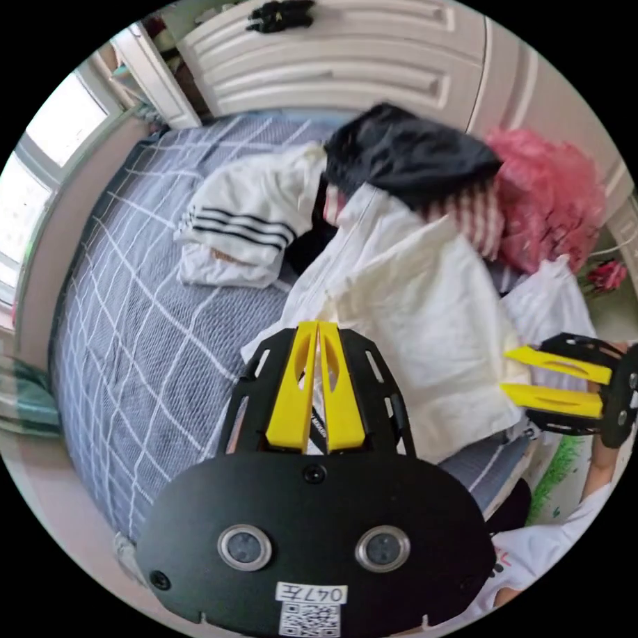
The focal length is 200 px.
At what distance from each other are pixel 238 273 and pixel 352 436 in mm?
340

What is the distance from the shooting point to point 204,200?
0.975 ft

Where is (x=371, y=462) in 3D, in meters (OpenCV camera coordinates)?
(0.016, 0.043, 0.048)

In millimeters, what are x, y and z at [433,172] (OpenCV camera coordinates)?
(166, -212, 206)

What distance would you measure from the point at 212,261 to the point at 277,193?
18.6cm

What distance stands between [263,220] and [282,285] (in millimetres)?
118

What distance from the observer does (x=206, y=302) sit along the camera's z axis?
0.367 meters

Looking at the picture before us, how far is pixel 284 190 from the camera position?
0.962ft

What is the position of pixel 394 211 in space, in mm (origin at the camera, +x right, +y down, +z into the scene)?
(100, -143, 226)

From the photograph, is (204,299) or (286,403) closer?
(286,403)

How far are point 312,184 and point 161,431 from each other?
64.0 cm

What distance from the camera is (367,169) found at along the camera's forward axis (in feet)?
0.756

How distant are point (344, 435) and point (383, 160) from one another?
330 millimetres

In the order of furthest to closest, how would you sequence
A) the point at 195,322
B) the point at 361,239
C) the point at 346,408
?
the point at 195,322
the point at 361,239
the point at 346,408

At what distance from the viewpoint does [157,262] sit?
417mm

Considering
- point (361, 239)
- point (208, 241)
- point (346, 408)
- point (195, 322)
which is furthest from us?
point (195, 322)

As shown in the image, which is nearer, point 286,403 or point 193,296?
point 286,403

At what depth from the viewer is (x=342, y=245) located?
0.229m

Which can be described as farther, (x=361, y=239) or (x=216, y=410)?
(x=216, y=410)

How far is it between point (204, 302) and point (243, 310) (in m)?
0.101

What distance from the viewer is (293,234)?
0.969ft

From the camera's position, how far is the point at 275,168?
0.317 metres

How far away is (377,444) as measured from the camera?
0.058 m
